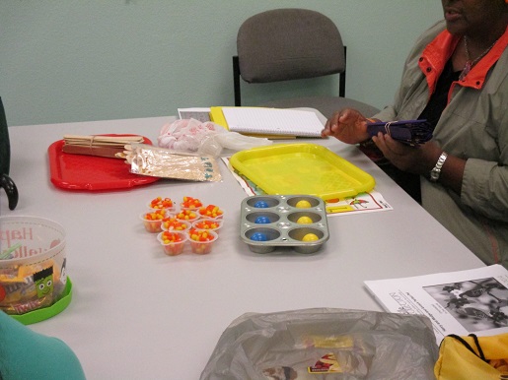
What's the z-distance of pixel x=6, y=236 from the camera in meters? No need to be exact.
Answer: 2.0
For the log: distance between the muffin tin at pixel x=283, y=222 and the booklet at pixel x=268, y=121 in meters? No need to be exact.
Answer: 0.6
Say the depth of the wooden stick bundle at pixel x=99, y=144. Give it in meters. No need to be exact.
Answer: 2.4
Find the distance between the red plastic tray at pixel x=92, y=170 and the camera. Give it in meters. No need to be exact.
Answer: 2.4
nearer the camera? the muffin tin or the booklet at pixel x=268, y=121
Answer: muffin tin
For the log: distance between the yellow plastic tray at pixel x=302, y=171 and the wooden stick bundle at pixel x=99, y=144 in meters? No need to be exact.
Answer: 0.5
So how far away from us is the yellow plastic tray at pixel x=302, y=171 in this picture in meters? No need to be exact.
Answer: 2.4
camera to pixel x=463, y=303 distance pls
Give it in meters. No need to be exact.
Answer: 1.9
